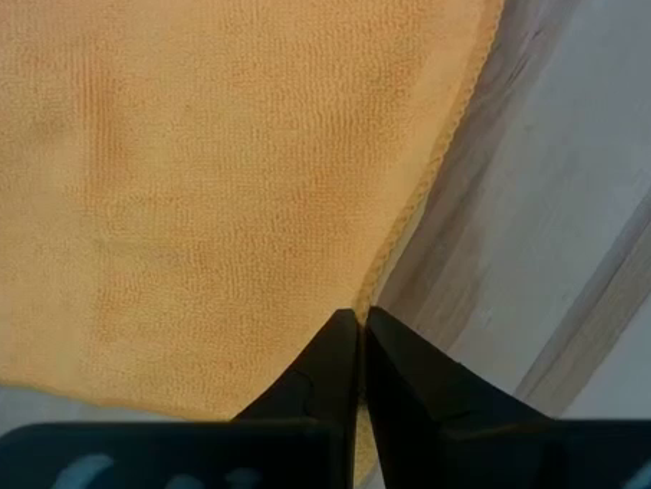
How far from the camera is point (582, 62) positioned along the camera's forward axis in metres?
0.146

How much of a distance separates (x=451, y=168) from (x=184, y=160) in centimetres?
9.2

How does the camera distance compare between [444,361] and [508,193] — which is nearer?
[444,361]

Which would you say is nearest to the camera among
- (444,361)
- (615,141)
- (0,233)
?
(444,361)

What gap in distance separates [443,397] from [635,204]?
119 millimetres

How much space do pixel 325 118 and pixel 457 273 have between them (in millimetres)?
68

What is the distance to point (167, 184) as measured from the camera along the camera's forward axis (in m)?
0.164

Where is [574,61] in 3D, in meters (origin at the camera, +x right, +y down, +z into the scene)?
(0.078, -0.057, 0.147)

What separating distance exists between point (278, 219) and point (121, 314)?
7.1 centimetres

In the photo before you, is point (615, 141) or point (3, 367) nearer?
point (615, 141)

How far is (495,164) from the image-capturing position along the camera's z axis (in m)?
0.153

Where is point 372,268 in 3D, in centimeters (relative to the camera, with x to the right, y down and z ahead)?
(1.5, 0.8, 15.3)

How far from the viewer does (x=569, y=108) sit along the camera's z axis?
0.485ft

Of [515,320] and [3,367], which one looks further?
[3,367]

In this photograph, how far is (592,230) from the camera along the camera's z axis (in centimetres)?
14.8

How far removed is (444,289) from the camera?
0.159 metres

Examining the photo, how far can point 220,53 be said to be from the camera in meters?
0.158

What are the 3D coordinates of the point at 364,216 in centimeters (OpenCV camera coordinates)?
(1.3, -0.9, 15.4)

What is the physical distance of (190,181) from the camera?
0.535ft

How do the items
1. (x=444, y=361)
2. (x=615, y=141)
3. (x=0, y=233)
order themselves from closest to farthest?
(x=444, y=361) < (x=615, y=141) < (x=0, y=233)

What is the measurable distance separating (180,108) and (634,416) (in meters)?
0.182

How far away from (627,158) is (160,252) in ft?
0.516

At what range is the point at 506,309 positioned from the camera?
0.155 m
